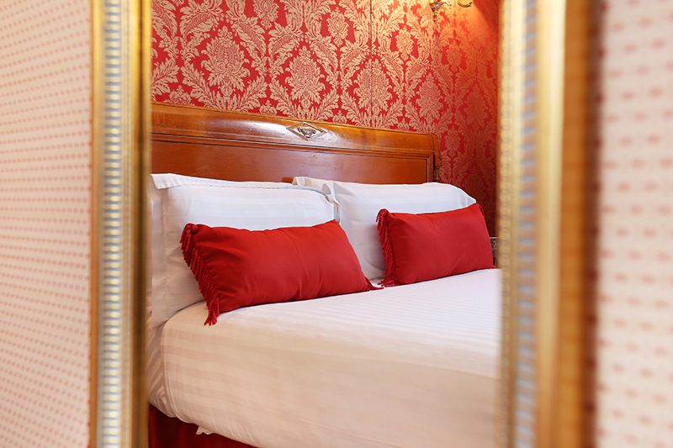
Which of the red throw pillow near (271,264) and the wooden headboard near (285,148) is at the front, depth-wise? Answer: red throw pillow
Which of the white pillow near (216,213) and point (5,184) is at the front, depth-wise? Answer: point (5,184)
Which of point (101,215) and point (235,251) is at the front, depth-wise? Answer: point (101,215)
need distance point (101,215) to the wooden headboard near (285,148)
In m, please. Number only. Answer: 1.43
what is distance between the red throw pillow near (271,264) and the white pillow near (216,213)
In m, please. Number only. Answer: 0.26
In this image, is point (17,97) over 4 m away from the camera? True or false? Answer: False
